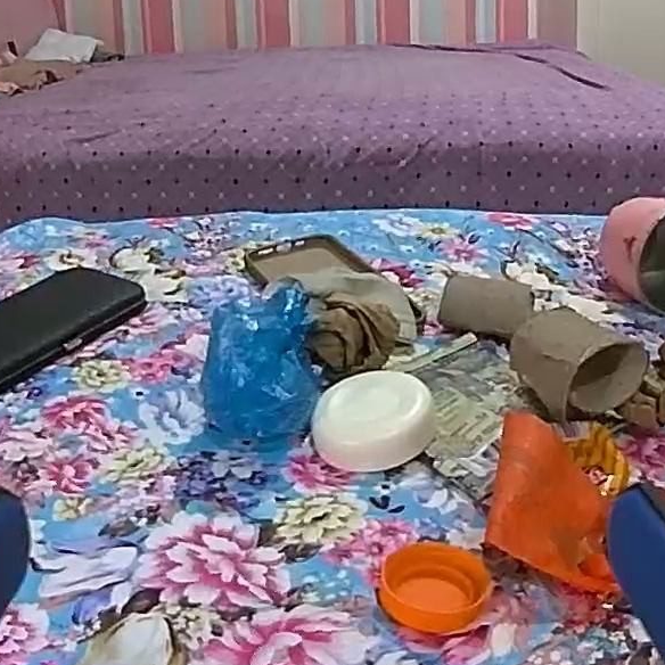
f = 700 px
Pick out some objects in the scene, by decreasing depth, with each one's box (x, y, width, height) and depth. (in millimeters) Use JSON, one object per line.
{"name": "cardboard tube", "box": [438, 274, 96, 66], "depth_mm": 426}
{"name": "white round container", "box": [312, 371, 123, 102], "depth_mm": 321}
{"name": "blue plastic bag", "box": [202, 282, 118, 158], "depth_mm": 310}
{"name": "cardboard tube", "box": [511, 309, 137, 112], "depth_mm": 300}
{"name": "orange plastic bag", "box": [486, 411, 135, 186], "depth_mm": 251}
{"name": "orange plastic lid", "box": [378, 542, 114, 92], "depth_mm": 245}

